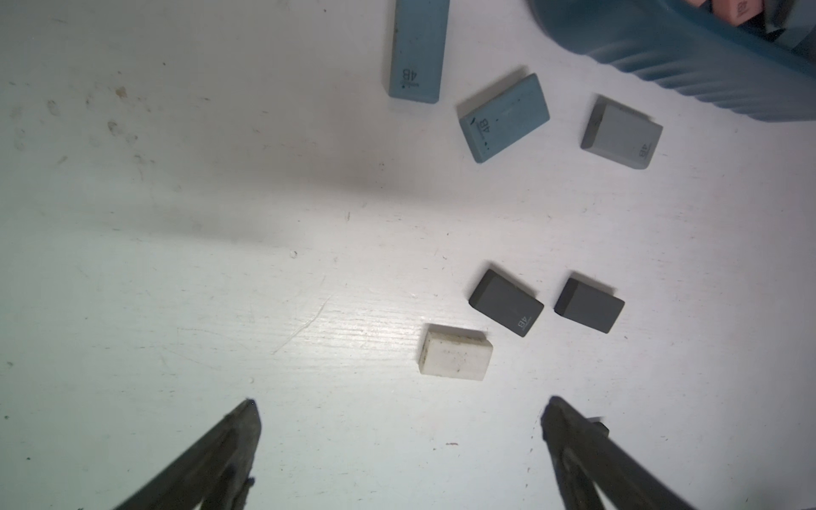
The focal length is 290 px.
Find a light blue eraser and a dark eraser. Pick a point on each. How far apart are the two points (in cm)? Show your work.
Light blue eraser: at (420, 18), depth ≈ 13.3 cm
Dark eraser: at (500, 300), depth ≈ 18.0 cm
Gap across the image ≈ 14.1 cm
Depth gap = 18.0 - 13.3 = 4.7 cm
Distance = √(gap across the image² + depth gap²) = √(14.1² + 4.7²) = 14.9 cm
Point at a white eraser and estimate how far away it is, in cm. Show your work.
Position in the image: (454, 355)
Edge pixels: (422, 351), (490, 359)
Span in pixels = √((490 - 422)² + (359 - 351)²) = 68 px
Real span ≈ 4.6 cm
Depth = focal length · real span / span in pixels = 290 · 4.6 / 68 = 19.6 cm
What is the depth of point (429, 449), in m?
0.21
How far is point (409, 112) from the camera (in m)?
0.15
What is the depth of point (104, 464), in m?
0.16
